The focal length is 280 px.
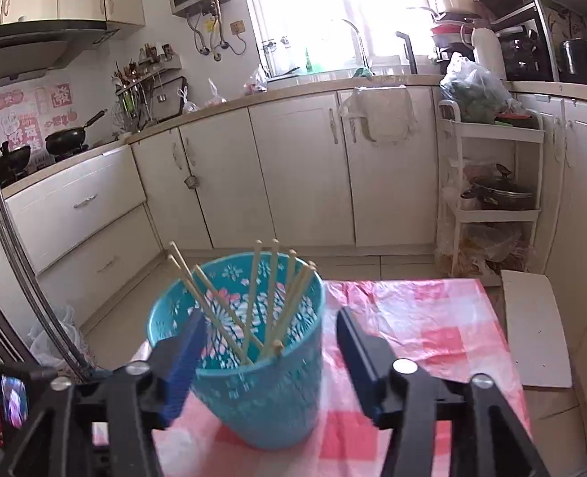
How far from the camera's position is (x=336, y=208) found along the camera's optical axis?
1.153m

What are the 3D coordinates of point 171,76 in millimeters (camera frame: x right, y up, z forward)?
(-796, 1105, 1493)

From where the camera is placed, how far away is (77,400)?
53 millimetres

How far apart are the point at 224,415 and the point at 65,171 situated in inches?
47.87

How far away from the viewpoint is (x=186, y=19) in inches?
49.93

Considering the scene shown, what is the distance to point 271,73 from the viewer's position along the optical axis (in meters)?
1.442

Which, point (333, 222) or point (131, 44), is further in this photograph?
point (131, 44)

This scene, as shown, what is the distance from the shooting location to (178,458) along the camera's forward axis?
196mm

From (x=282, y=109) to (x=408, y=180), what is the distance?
1.866 feet

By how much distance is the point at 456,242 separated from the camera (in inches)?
33.35

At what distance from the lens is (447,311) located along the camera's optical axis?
0.328 meters

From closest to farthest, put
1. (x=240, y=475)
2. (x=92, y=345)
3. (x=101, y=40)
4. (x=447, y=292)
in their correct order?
(x=240, y=475) < (x=447, y=292) < (x=92, y=345) < (x=101, y=40)

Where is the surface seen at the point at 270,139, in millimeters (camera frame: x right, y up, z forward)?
(-89, 407, 1082)

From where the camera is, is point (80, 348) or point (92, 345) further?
point (92, 345)

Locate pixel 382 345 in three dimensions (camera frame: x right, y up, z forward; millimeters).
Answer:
(32, -37, 89)

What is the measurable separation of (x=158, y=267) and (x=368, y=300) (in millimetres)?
1435

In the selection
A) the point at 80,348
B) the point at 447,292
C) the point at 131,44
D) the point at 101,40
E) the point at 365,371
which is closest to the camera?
the point at 365,371

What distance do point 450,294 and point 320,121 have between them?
0.842 metres

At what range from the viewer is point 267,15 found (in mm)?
1270

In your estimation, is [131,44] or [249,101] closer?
[249,101]

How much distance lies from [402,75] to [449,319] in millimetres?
889

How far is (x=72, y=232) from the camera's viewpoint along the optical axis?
0.908 m

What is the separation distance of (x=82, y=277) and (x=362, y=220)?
1.274 m
